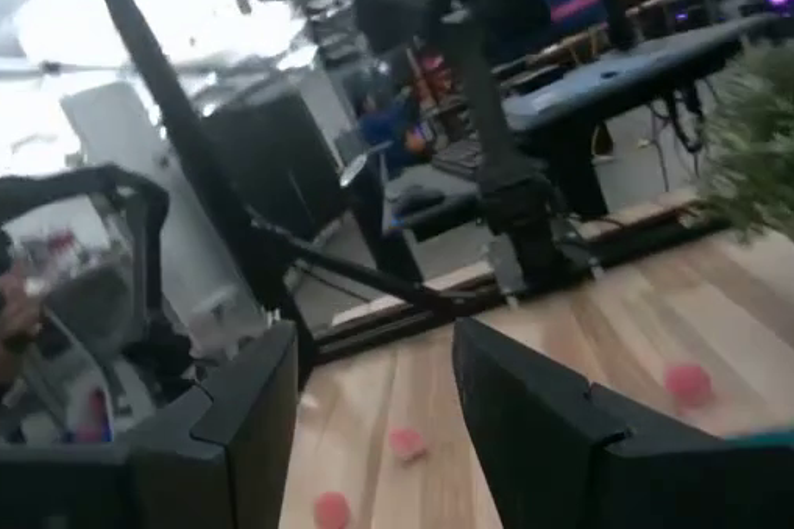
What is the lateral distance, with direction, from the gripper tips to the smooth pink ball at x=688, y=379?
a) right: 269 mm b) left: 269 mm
a
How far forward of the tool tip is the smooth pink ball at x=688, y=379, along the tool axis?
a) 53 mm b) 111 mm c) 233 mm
c
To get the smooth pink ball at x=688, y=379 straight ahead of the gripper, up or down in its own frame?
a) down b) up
a
